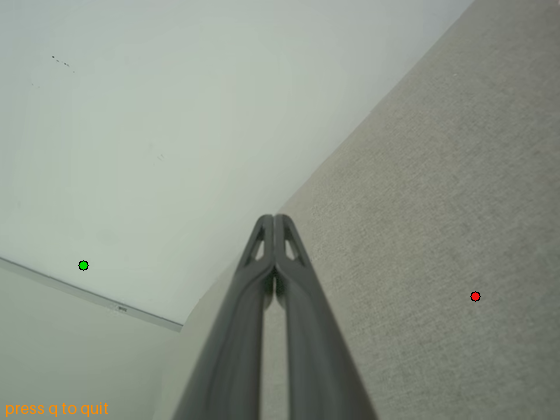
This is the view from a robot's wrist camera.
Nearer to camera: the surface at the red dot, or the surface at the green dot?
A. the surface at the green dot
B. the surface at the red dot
B
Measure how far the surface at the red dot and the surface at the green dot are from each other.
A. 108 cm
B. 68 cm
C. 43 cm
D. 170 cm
A
